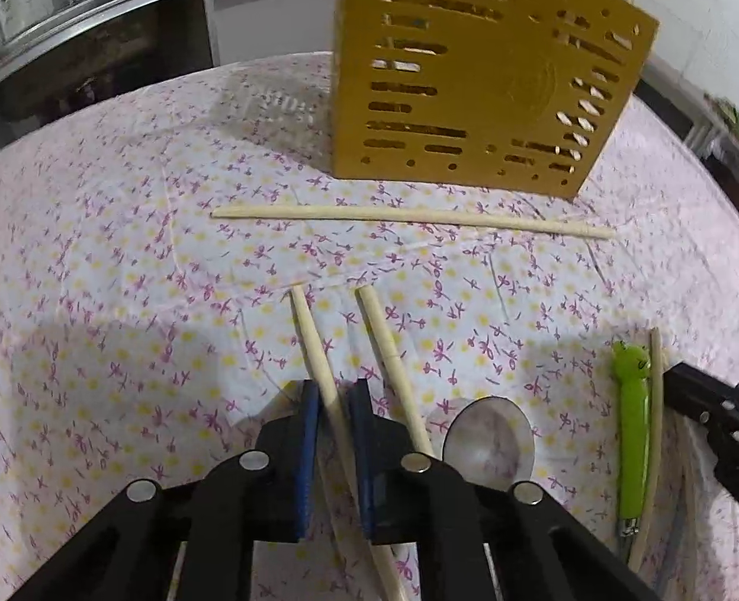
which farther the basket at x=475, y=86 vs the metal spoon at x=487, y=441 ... the basket
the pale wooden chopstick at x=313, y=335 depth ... 13 cm
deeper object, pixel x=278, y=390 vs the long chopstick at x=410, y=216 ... the long chopstick at x=410, y=216
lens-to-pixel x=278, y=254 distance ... 15 cm
